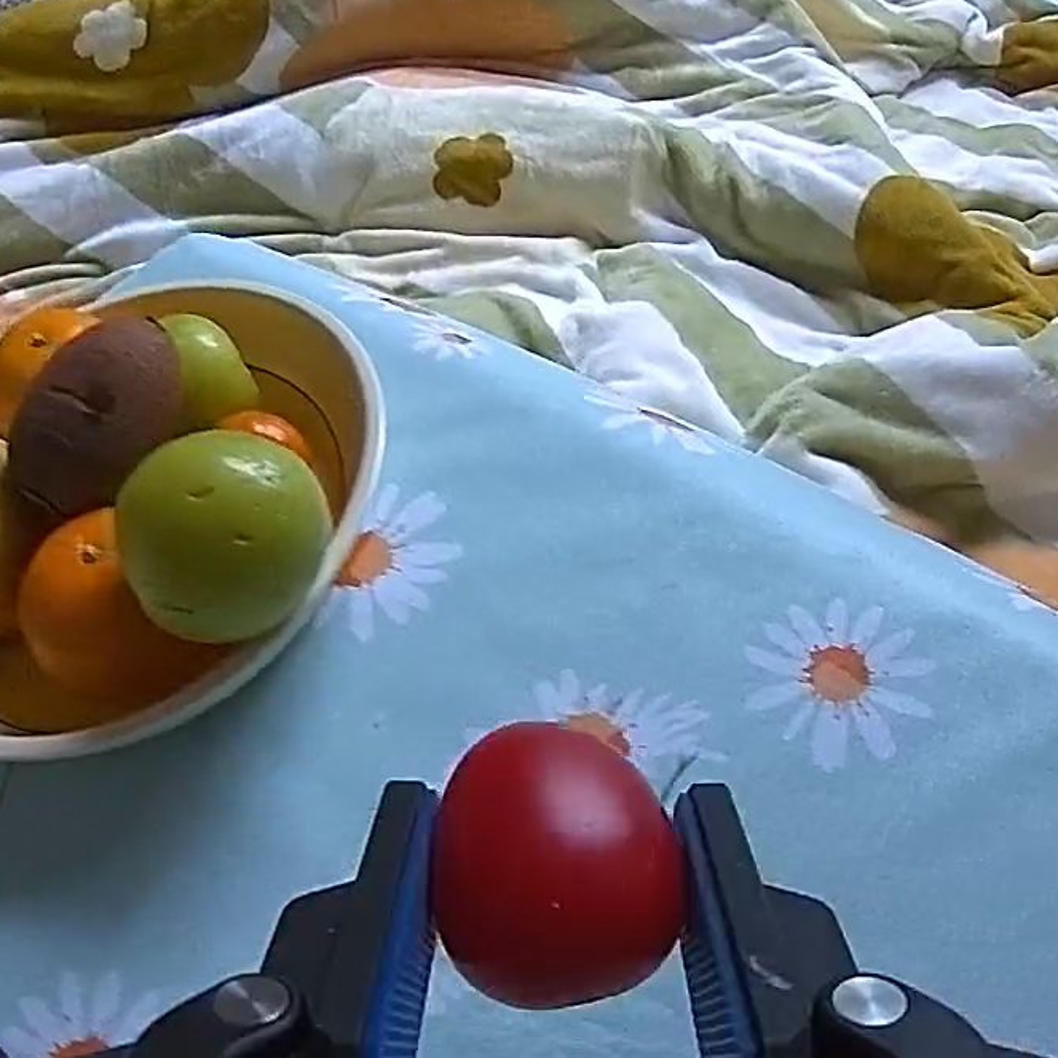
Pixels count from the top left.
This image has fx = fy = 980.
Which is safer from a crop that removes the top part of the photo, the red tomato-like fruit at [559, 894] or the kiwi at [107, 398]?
the red tomato-like fruit
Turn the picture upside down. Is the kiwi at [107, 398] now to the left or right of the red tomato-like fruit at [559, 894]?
right
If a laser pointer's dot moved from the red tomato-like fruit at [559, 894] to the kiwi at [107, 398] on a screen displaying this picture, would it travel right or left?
left
